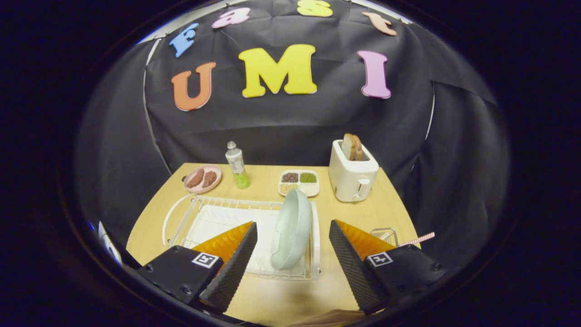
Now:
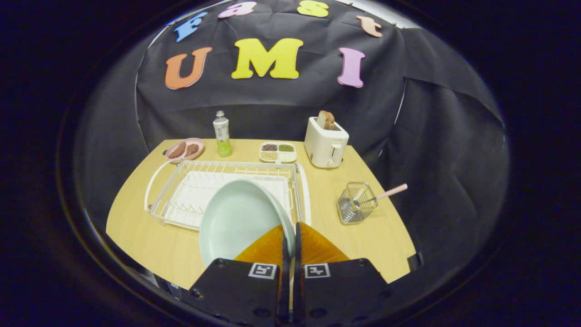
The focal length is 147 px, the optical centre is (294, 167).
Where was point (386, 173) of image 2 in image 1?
[418, 190]
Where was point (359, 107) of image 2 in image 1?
[388, 121]
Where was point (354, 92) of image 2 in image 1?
[381, 104]
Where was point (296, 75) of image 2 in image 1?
[314, 89]
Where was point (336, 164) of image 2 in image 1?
[362, 198]
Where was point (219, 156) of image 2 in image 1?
[237, 188]
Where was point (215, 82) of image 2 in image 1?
[227, 102]
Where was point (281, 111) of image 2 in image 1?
[302, 132]
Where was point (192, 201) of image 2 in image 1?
[208, 239]
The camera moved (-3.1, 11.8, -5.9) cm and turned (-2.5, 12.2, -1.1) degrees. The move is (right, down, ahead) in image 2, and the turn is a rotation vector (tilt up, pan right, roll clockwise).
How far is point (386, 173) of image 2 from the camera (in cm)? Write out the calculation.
Same point in image 1: (418, 190)
Lens distortion: too large to triangulate
Depth by eye ~ 85.8 cm
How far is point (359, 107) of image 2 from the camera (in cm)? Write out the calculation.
Same point in image 1: (388, 121)
Lens distortion: too large to triangulate
Depth by eye ~ 73.9 cm
